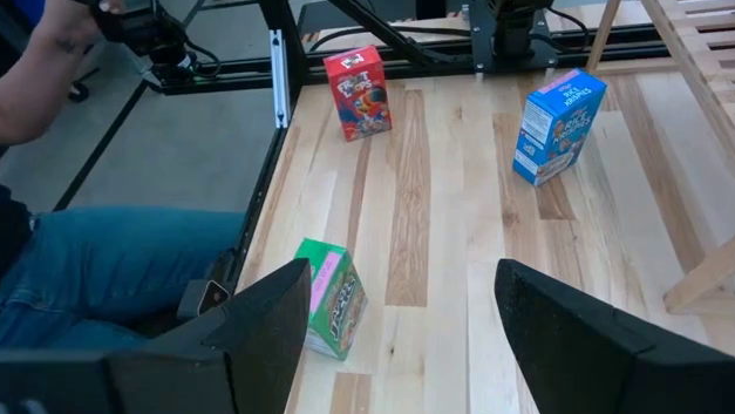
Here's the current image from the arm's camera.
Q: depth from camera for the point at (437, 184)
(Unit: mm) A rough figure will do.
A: 520 millimeters
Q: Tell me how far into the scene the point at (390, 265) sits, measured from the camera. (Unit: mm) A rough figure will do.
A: 457 millimeters
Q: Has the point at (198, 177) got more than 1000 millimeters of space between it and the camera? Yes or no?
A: Yes
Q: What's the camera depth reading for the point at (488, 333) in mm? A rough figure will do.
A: 392 millimeters
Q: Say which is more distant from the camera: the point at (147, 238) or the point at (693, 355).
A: The point at (147, 238)
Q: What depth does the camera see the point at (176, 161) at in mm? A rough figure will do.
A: 1947 millimeters
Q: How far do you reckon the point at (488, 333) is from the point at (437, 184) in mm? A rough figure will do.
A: 209 millimeters
